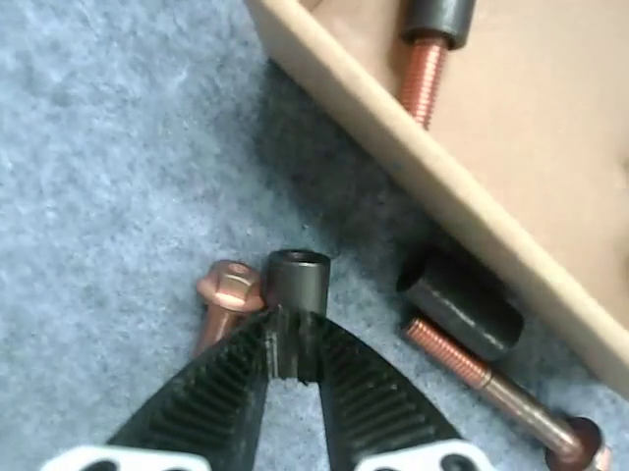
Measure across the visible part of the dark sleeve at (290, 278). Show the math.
Actual size ≈ 1.9 cm
Opposite edges: (262, 274), (329, 285)
Apparent size = √((329 − 262)² + (285 − 274)²) = 68 px
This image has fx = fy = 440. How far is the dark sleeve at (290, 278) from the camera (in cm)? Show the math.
Distance from the camera = focal length × actual size ÷ apparent size = 440 × 1.9 ÷ 68 = 12.3 cm
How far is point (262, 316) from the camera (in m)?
0.12
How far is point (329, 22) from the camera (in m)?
0.12
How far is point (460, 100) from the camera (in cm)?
12.6
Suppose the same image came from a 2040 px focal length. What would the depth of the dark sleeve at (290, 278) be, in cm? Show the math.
Distance from the camera = focal length × actual size ÷ apparent size = 2040 × 1.9 ÷ 68 = 57.0 cm
